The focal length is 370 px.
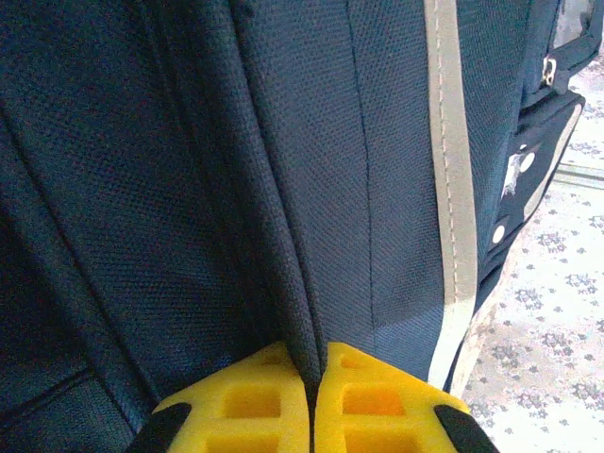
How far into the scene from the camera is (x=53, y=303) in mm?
66

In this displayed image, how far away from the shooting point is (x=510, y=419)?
0.65 meters

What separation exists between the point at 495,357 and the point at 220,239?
763mm

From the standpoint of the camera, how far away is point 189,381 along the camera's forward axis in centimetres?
8.5

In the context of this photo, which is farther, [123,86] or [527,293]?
[527,293]

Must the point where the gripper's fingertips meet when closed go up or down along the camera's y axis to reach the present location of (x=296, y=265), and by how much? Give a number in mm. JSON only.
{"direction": "up", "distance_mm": 27}

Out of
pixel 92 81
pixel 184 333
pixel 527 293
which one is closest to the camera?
pixel 92 81

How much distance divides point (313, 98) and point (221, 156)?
0.02 m

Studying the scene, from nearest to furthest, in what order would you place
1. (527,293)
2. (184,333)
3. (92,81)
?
1. (92,81)
2. (184,333)
3. (527,293)

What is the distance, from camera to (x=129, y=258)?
70 millimetres

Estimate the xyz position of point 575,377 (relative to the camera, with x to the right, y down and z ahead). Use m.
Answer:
(0.471, 0.257, 0.627)

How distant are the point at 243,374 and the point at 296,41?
0.06 meters

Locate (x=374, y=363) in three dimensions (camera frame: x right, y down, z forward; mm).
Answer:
(16, 29, 78)

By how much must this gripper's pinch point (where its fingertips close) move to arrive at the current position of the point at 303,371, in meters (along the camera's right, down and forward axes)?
(-0.001, -0.006, -0.019)

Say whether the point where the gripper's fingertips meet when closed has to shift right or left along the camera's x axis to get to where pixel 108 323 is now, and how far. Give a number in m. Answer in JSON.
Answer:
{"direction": "left", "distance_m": 0.039}

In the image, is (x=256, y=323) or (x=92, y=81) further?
(x=256, y=323)

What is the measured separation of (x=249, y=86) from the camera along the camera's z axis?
0.193ft

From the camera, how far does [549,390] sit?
637 mm

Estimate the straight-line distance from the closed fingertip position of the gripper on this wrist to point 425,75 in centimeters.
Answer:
7.9

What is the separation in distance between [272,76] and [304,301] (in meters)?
0.04

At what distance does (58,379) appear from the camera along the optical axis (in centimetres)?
7.2

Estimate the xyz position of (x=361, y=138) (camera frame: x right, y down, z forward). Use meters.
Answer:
(0.014, -0.020, 0.085)

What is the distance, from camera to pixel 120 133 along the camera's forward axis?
0.06 metres

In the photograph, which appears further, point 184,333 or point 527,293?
point 527,293

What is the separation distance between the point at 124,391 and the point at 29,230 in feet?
0.13

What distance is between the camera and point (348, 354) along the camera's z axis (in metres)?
0.08

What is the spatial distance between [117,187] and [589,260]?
82.5 centimetres
